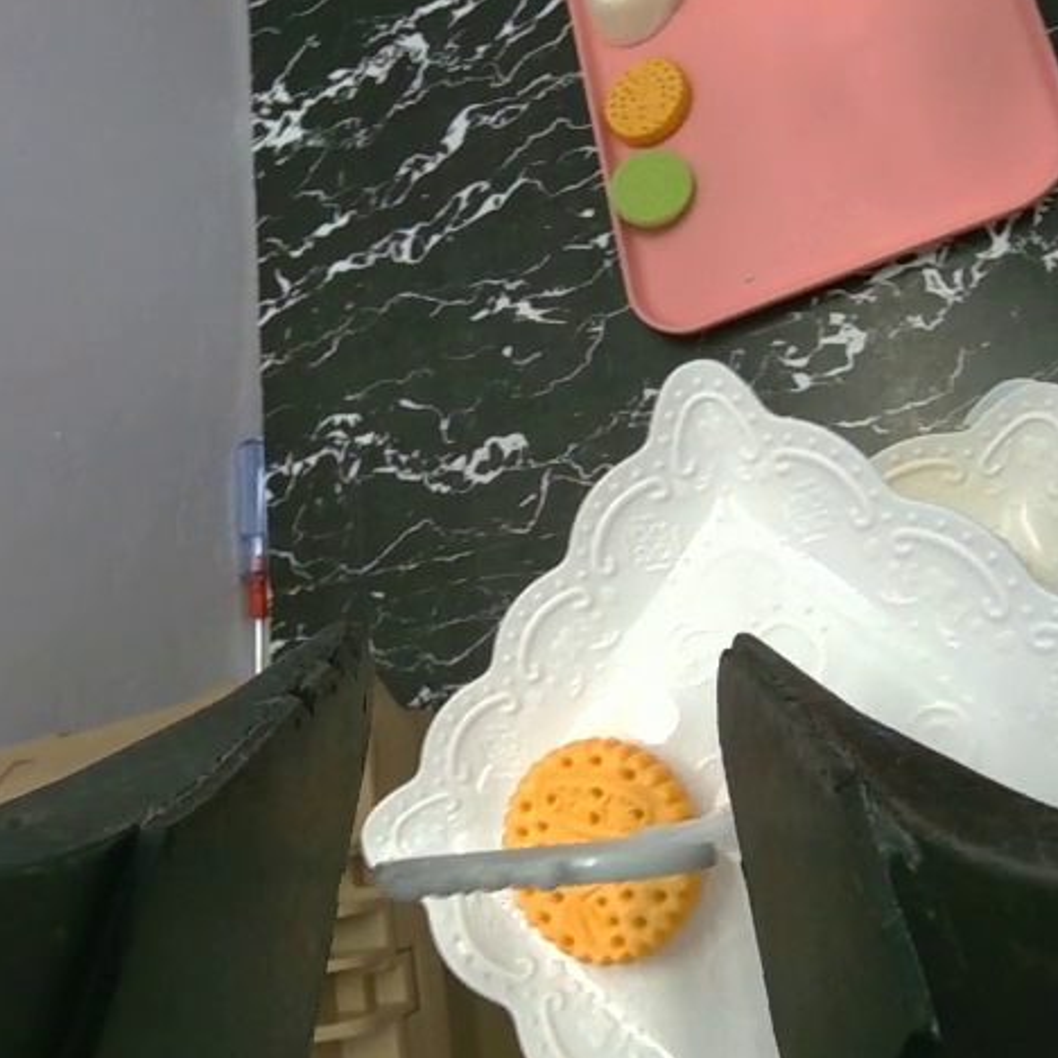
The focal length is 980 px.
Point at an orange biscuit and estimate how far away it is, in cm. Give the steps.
Pixel: (649, 98)
Endpoints: (617, 135), (682, 70)
Size in pixels = √((682 − 617)² + (135 − 70)²) = 92 px
Real size ≈ 4.8 cm
Distance from the camera = focal length × real size / size in pixels = 980 × 4.8 / 92 = 51.1 cm
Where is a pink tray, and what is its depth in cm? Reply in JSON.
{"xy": [876, 132], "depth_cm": 47.7}
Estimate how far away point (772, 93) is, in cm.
50.8
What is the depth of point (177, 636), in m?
0.60
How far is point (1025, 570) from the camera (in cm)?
17.9
